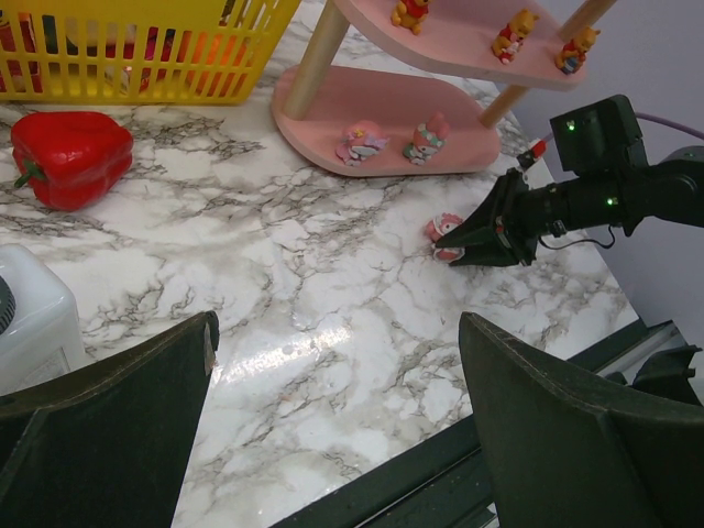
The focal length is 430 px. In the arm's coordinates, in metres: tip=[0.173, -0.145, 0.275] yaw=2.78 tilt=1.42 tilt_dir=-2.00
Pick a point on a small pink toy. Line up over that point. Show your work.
Small pink toy: at (363, 142)
Where the gripper would land: (207, 438)
Error right in the image ≈ 0.105 m
Error up in the image ≈ 0.313 m
Image right, in the arm's axes = (cos(yaw), sin(yaw)) = (cos(2.78), sin(2.78)) = (-0.935, 0.354)
Image up, in the arm's axes = (-sin(yaw), cos(yaw)) = (-0.354, -0.935)
Move = error right * image right + error up * image up = 0.105 * (-0.935, 0.354) + 0.313 * (-0.354, -0.935) = (-0.209, -0.255) m
New position = tip + move = (0.173, -0.145) + (-0.209, -0.255) = (-0.036, -0.400) m
Length of the move = sqrt((-0.209)^2 + (-0.255)^2) = 0.330 m
Lined up before moving (within 0.02 m)? 0.330 >= 0.02, so no
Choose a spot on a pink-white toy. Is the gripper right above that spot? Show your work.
Pink-white toy: at (446, 222)
Where the gripper would land: (207, 438)
Error right in the image ≈ 0.251 m
Error up in the image ≈ 0.281 m
Image right, in the arm's axes = (cos(yaw), sin(yaw)) = (cos(2.78), sin(2.78)) = (-0.935, 0.354)
Image up, in the arm's axes = (-sin(yaw), cos(yaw)) = (-0.354, -0.935)
Move = error right * image right + error up * image up = 0.251 * (-0.935, 0.354) + 0.281 * (-0.354, -0.935) = (-0.334, -0.174) m
New position = tip + move = (0.173, -0.145) + (-0.334, -0.174) = (-0.161, -0.319) m
Length of the move = sqrt((-0.334)^2 + (-0.174)^2) = 0.377 m
Lined up (within 0.02 m)? 0.377 >= 0.02, so no
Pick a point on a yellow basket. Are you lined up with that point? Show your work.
Yellow basket: at (89, 52)
Where the gripper would land: (207, 438)
Error right in the image ≈ -0.170 m
Error up in the image ≈ 0.307 m
Image right, in the arm's axes = (cos(yaw), sin(yaw)) = (cos(2.78), sin(2.78)) = (-0.935, 0.354)
Image up, in the arm's axes = (-sin(yaw), cos(yaw)) = (-0.354, -0.935)
Move = error right * image right + error up * image up = -0.170 * (-0.935, 0.354) + 0.307 * (-0.354, -0.935) = (0.050, -0.347) m
New position = tip + move = (0.173, -0.145) + (0.050, -0.347) = (0.223, -0.492) m
Length of the move = sqrt(0.050^2 + (-0.347)^2) = 0.351 m
Lined up (within 0.02 m)? 0.351 >= 0.02, so no
